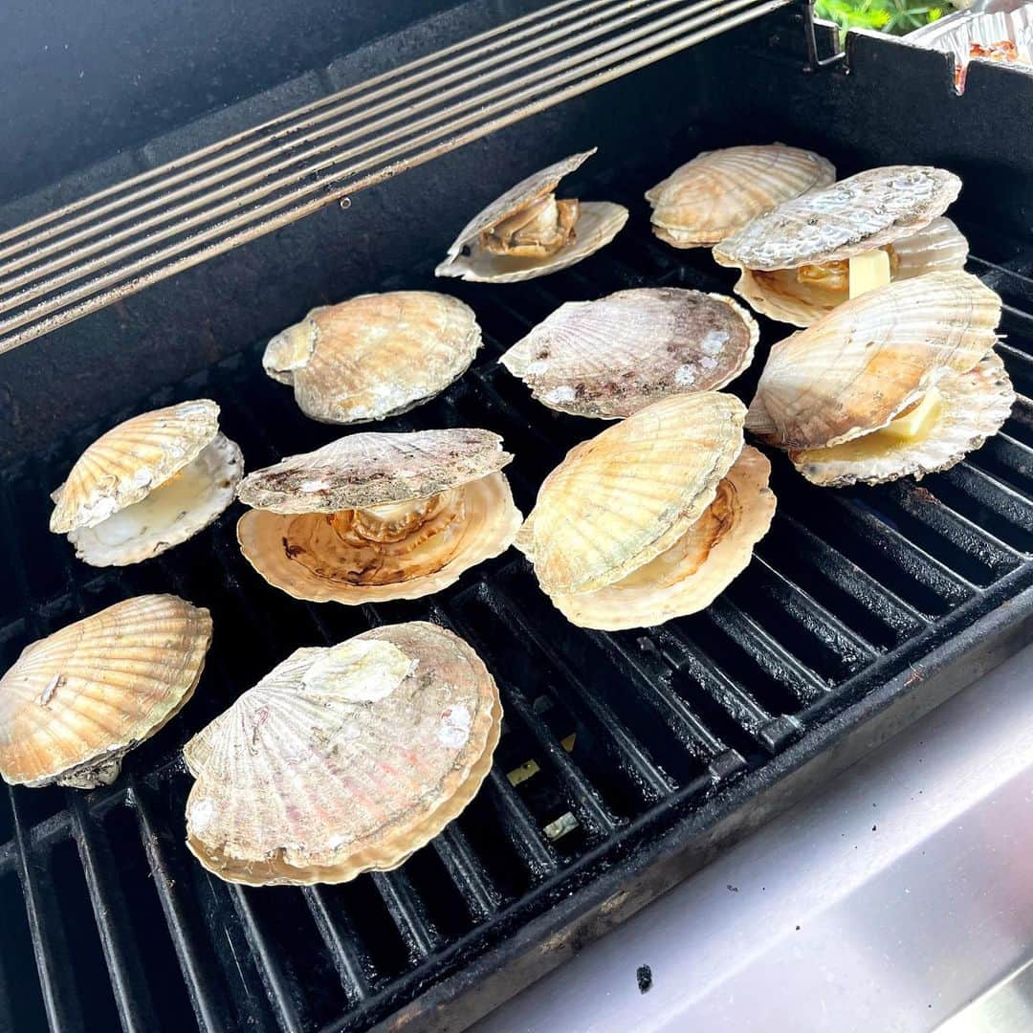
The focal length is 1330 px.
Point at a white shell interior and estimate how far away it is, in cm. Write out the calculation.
Position in the image: (165, 511)
Opposite edges: (87, 562), (242, 459)
Apparent span = √((242 − 87)² + (562 − 459)²) = 186 px
Real span ≈ 8.4 cm
Distance = focal length × real span / apparent span = 1330 × 8.4 / 186 = 60.1 cm
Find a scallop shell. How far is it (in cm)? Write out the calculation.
Position in the image: (344, 758)
Opposite edges: (189, 845), (490, 674)
Apparent span = √((490 − 189)² + (845 − 674)²) = 346 px
Real span ≈ 11.7 cm
Distance = focal length × real span / apparent span = 1330 × 11.7 / 346 = 45.0 cm
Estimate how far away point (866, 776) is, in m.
0.438
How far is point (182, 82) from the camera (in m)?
0.664
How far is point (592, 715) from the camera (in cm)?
47.4
